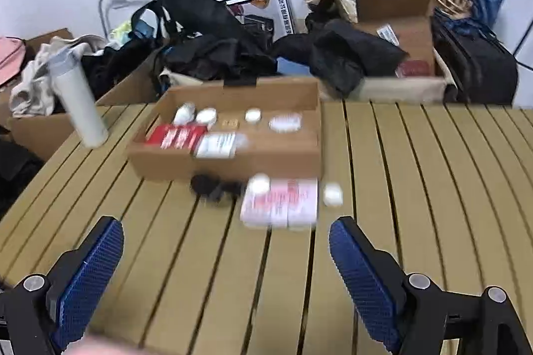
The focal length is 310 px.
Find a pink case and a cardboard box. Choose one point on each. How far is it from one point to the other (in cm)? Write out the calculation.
Pink case: at (279, 202), depth ≈ 41.1 cm
Cardboard box: at (227, 160), depth ≈ 45.1 cm
Gap in the image plane ≈ 9.1 cm
Depth gap = 45.1 - 41.1 = 4.0 cm
Straight-line distance = √(gap in the image plane² + depth gap²) = √(9.1² + 4.0²) = 9.9 cm
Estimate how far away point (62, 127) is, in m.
0.798
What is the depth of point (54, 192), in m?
0.536
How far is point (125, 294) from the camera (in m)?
0.346
